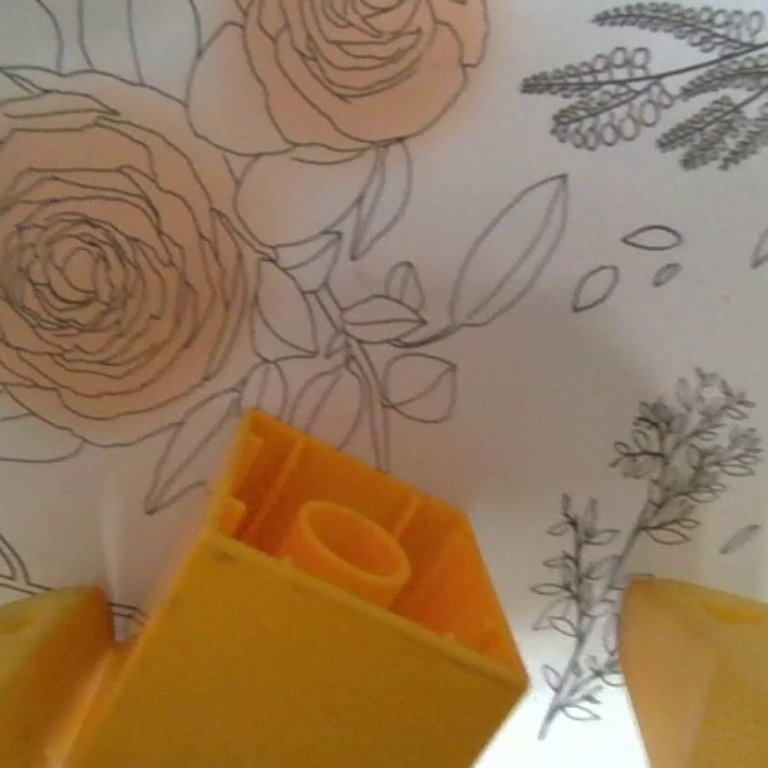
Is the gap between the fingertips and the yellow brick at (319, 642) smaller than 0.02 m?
Nope
